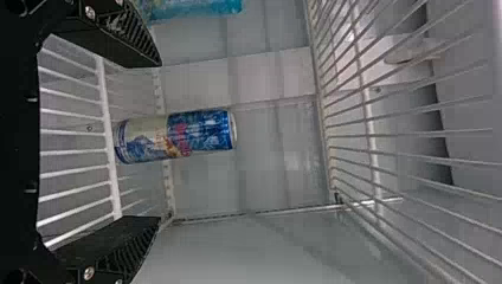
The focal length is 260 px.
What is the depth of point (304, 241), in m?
0.296
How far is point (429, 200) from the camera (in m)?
0.390
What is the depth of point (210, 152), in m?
0.292
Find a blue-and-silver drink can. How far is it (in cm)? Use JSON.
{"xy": [184, 134], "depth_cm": 27.7}
